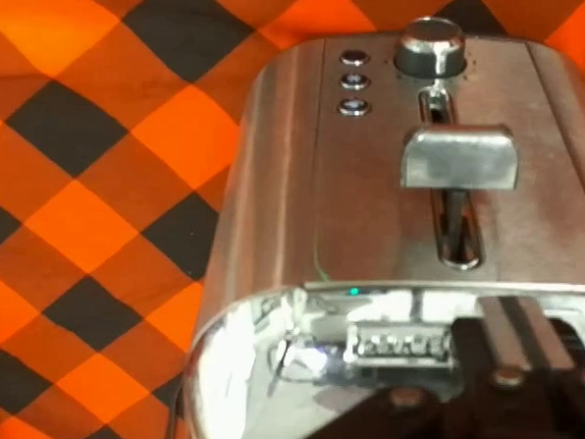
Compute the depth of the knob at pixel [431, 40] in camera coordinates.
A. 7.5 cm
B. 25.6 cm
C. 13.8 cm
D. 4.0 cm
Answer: B
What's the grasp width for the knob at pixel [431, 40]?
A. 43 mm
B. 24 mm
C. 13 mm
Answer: B
